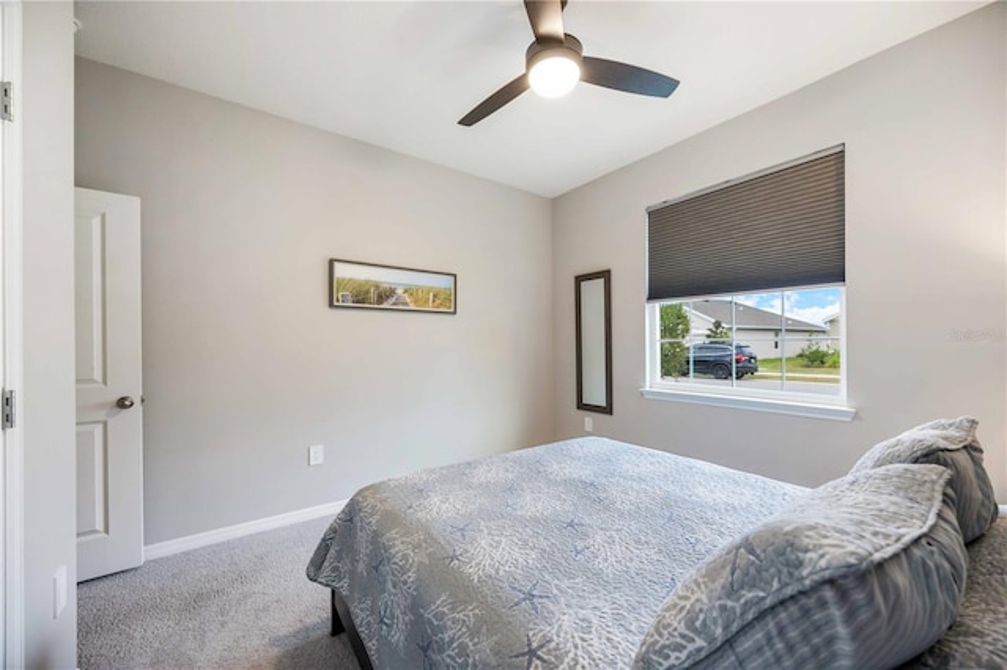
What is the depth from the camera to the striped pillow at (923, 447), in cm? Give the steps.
Edges: (871, 447), (995, 521)
Physical span across the line of sight ≈ 33.8 cm
Apparent span = √((995 − 871)² + (521 − 447)²) = 144 px
Focal length ≈ 410 px
Distance from the camera = focal length × physical span ÷ apparent span = 410 × 33.8 ÷ 144 = 96.2 cm
